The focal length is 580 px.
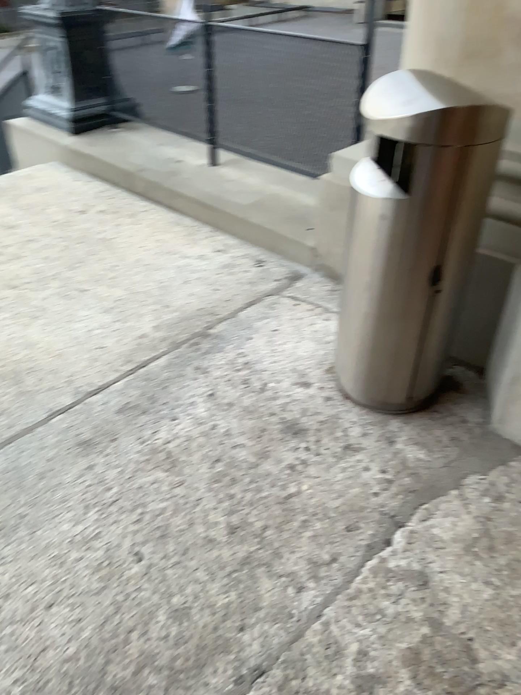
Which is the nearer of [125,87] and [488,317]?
[488,317]

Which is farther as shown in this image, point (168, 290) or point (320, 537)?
point (168, 290)

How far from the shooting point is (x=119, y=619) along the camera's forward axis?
1436 millimetres

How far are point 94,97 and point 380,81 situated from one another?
3092mm

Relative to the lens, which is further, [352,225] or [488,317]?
[488,317]

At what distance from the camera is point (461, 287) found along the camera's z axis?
1.82m

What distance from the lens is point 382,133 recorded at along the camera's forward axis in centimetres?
160

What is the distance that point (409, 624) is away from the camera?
1422 mm

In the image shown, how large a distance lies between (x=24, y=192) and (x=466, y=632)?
3.59 metres

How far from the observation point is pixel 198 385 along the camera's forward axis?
217cm

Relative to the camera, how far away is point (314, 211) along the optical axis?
293 cm

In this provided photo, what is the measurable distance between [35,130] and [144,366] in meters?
3.09

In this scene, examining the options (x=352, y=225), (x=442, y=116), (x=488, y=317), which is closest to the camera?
(x=442, y=116)

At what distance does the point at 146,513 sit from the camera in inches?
66.8

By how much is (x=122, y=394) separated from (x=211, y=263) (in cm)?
105

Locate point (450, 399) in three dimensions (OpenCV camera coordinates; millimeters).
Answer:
(705, 218, 2123)

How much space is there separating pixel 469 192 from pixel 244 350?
111 centimetres

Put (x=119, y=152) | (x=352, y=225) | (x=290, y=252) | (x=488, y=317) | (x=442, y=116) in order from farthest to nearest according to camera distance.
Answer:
(x=119, y=152) > (x=290, y=252) > (x=488, y=317) > (x=352, y=225) > (x=442, y=116)

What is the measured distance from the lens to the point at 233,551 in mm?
1600

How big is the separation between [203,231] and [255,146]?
61cm

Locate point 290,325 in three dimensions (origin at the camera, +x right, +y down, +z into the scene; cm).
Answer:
(13, -6, 250)

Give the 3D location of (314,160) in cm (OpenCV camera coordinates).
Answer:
(30, -98, 313)

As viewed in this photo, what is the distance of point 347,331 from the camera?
6.61 ft
